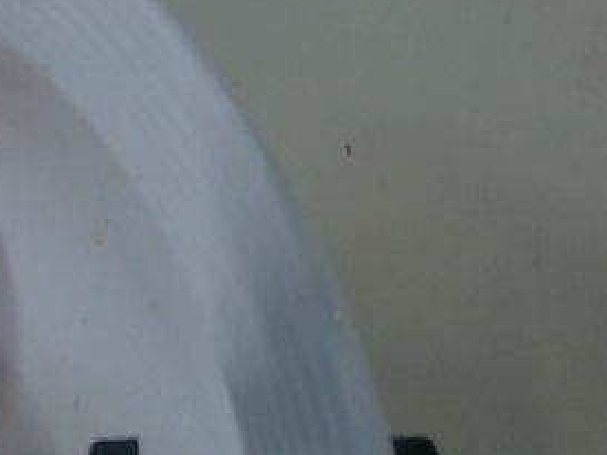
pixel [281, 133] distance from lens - 0.20 meters
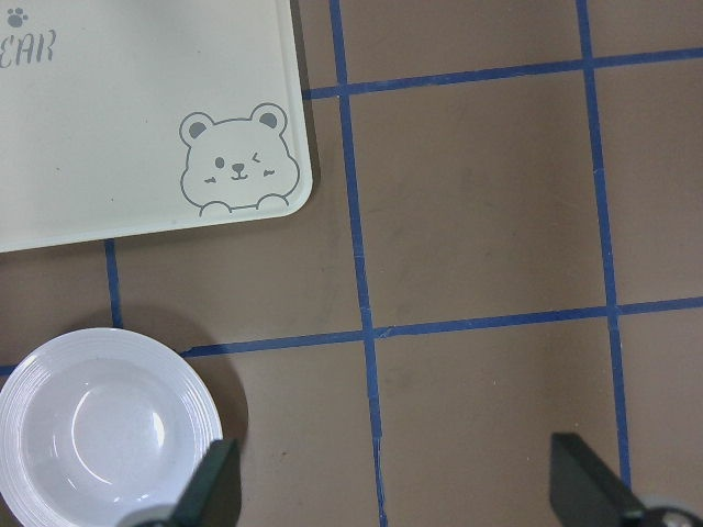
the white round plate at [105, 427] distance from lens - 0.50 meters
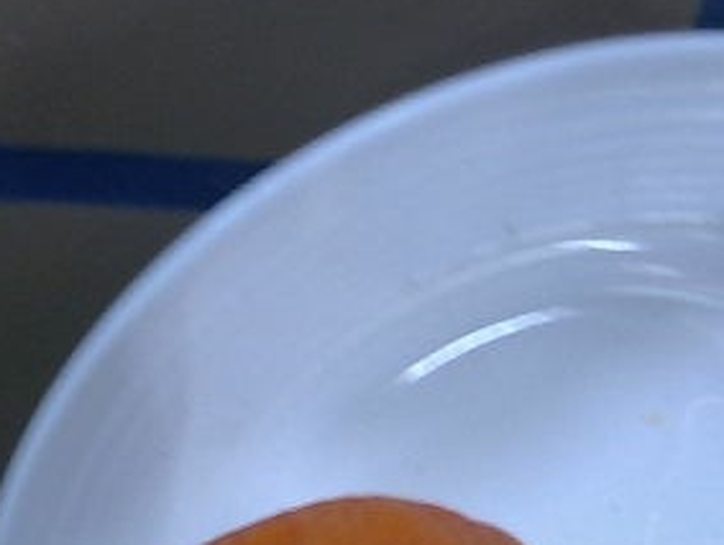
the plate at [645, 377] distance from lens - 0.23 meters
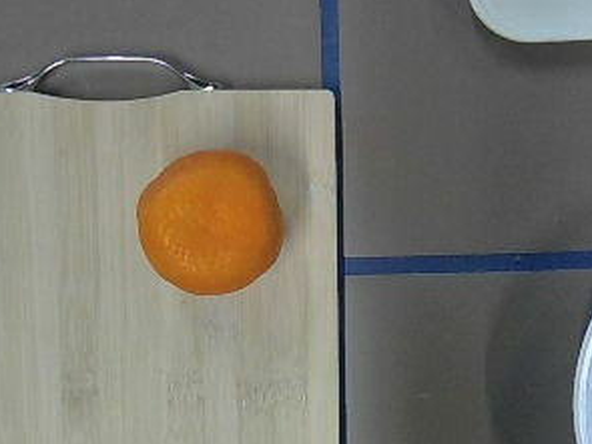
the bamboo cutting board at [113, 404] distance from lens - 0.51 meters
